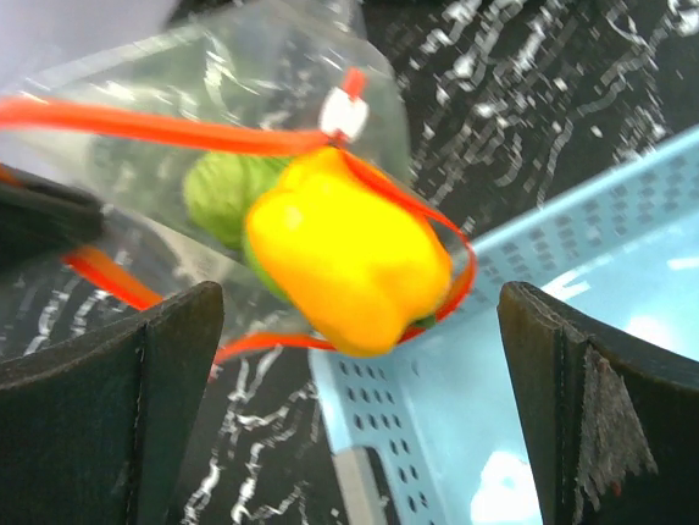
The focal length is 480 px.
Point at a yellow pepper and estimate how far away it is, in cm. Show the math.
Position in the image: (364, 267)
Edge pixels: (278, 182), (415, 319)
Size in the image = √((415 − 278)² + (319 − 182)²) = 194 px
Physical size ≈ 7.7 cm
Distance from the camera = focal length × physical size ÷ size in the image = 480 × 7.7 ÷ 194 = 19.1 cm
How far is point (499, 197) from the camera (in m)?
0.335
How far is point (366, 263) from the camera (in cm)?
17.8
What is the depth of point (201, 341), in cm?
12.9
